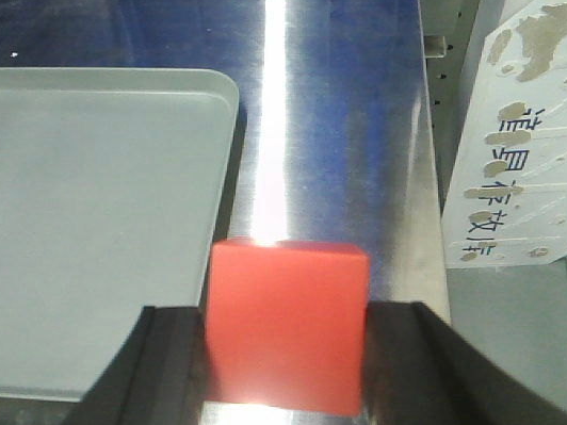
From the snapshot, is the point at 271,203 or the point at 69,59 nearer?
the point at 271,203

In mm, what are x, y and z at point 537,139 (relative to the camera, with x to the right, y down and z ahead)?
(408, -119, 857)

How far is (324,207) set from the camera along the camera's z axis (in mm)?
342

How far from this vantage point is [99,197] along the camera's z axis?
13.83 inches

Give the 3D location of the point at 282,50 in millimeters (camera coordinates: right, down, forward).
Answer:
(-1, -134, 435)

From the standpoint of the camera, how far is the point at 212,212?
1.109ft

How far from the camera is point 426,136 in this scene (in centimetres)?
37.1

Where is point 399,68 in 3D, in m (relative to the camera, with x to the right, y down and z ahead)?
(0.090, -0.113, 0.413)

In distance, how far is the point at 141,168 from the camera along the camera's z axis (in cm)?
36.3

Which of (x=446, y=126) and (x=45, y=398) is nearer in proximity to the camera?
(x=45, y=398)

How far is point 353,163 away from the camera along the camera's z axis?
1.185 ft

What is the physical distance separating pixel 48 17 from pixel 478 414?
0.523 m

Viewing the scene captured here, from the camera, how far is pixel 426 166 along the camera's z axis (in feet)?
1.165

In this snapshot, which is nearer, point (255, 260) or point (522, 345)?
point (255, 260)

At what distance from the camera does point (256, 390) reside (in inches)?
4.09

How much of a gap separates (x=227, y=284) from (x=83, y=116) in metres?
0.337

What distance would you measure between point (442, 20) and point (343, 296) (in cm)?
49.7

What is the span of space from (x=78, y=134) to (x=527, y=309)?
0.979 m

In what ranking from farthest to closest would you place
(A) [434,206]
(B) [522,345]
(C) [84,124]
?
(B) [522,345], (C) [84,124], (A) [434,206]

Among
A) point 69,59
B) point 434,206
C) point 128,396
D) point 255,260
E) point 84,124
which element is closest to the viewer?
point 128,396

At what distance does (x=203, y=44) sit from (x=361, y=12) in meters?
0.141

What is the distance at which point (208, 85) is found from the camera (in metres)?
0.397

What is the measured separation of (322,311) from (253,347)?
0.050 ft
